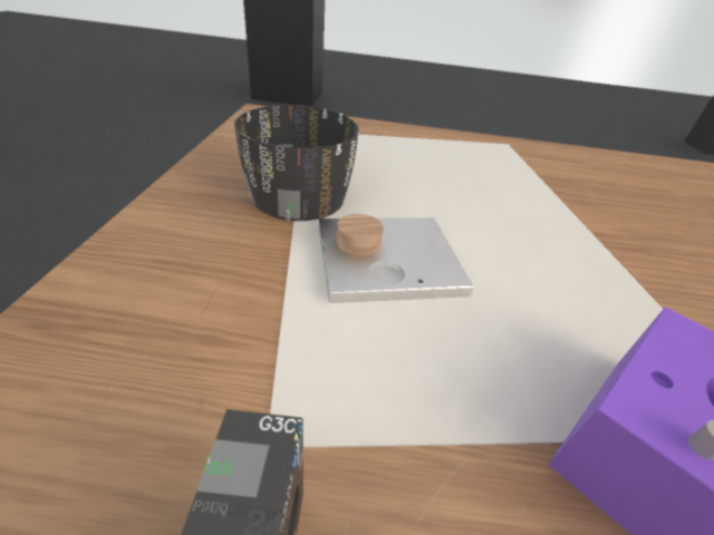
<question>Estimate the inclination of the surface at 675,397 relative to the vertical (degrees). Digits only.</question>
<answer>90</answer>
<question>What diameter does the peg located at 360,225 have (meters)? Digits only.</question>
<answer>0.037</answer>
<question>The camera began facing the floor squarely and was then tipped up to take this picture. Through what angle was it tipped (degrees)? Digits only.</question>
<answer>51</answer>
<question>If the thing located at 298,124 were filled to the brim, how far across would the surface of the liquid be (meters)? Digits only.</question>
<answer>0.107</answer>
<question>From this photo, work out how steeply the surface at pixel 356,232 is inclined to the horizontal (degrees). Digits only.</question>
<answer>2</answer>
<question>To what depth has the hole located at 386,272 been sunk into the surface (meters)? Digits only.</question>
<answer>0.005</answer>
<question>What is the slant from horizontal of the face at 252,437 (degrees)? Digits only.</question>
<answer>0</answer>
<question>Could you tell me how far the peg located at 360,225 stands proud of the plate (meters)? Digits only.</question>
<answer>0.016</answer>
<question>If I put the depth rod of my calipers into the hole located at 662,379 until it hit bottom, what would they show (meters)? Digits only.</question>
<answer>0.004</answer>
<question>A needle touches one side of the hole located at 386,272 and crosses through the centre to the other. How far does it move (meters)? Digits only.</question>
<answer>0.029</answer>
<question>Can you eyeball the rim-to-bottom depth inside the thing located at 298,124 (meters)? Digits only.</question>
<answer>0.066</answer>
